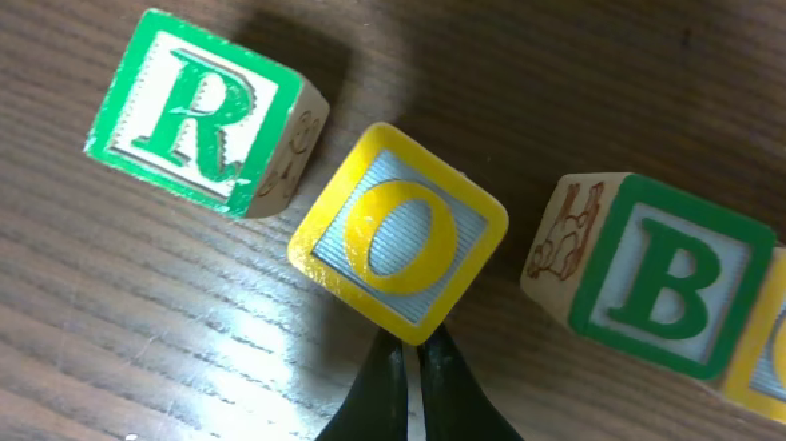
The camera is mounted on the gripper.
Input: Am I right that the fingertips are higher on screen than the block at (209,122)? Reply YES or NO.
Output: NO.
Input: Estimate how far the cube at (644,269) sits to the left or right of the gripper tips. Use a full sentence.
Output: Compared with the fingertips, the cube at (644,269) sits off to the side by 4.3 centimetres right.
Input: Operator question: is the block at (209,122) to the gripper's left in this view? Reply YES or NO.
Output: YES.
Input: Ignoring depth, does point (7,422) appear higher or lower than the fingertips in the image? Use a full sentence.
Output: Point (7,422) is lower in the image.
